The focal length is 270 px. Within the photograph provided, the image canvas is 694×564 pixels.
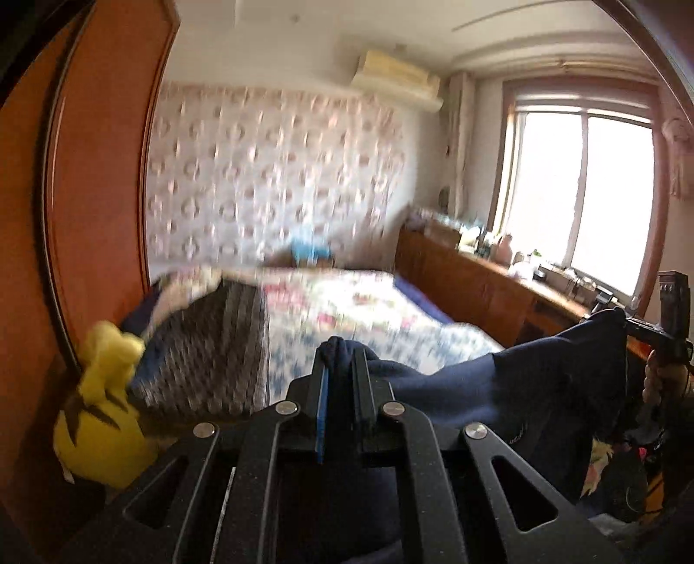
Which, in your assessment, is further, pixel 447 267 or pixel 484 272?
pixel 447 267

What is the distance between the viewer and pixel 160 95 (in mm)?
1310

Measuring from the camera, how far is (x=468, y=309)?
177.6 cm

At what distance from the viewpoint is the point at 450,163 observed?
86.32 inches

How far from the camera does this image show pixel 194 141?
159.6cm

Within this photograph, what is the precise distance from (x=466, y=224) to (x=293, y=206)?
4.822 ft

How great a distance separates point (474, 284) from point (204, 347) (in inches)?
70.57

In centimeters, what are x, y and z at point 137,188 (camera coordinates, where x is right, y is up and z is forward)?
(-88.1, 44.9, 85.5)

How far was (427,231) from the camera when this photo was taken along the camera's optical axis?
87.00 inches

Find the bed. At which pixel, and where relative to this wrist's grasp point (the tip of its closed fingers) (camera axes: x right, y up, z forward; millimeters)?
[369,313], offset (140, -65, 1143)

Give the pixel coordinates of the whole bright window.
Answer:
(577, 195)

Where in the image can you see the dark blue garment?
[521, 382]

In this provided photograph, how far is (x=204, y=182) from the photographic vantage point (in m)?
1.769

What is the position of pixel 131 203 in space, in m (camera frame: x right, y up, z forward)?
(-0.877, 0.372, 0.831)

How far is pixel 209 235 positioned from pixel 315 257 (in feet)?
2.924

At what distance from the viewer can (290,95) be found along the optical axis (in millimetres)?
1700

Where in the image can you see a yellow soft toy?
[100,412]

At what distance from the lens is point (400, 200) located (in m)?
2.408

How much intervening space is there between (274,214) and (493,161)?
6.356 ft

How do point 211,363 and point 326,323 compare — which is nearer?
point 211,363

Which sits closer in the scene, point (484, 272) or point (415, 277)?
point (484, 272)
